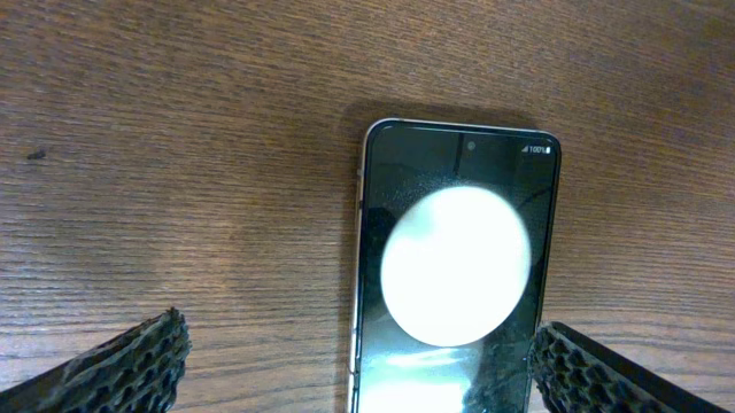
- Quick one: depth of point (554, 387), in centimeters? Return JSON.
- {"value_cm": 9.0}
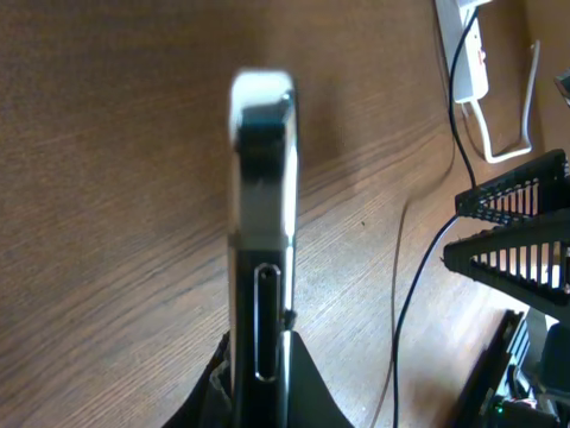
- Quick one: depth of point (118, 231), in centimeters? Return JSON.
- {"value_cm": 18.9}
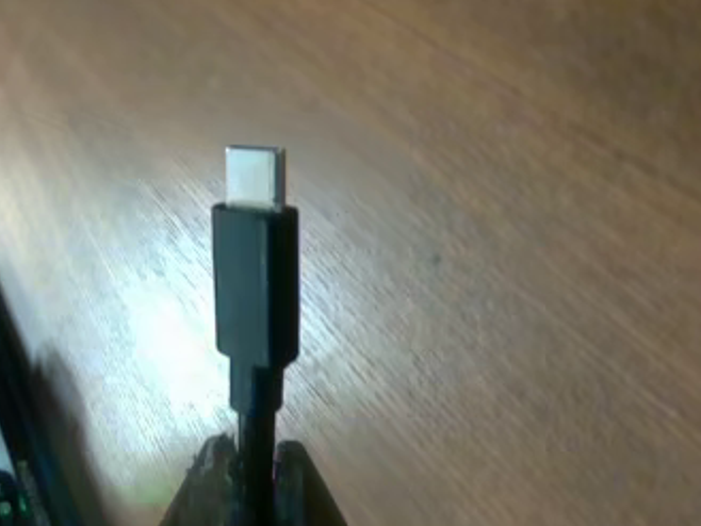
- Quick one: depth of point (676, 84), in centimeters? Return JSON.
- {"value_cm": 19.7}
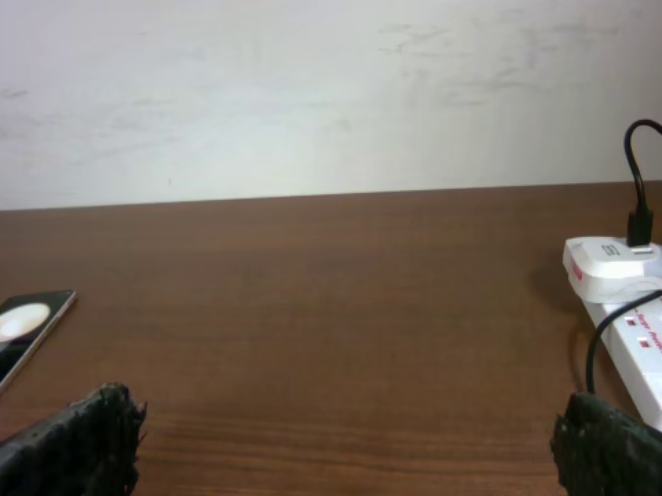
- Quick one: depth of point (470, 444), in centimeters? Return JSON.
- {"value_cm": 26.7}
